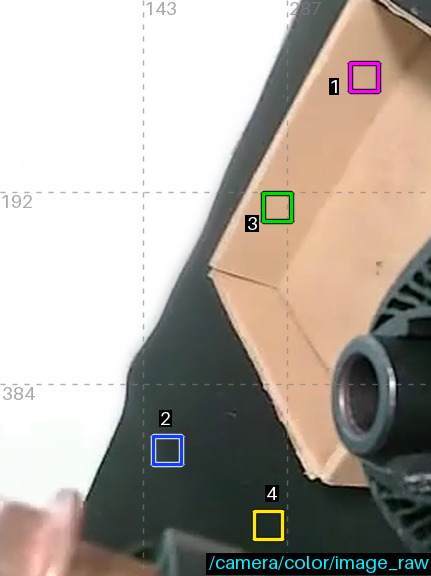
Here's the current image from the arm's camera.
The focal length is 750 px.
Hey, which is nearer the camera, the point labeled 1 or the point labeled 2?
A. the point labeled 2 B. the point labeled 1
B.
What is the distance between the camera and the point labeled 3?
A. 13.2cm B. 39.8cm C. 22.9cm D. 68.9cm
B.
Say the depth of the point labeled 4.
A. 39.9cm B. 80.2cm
A.
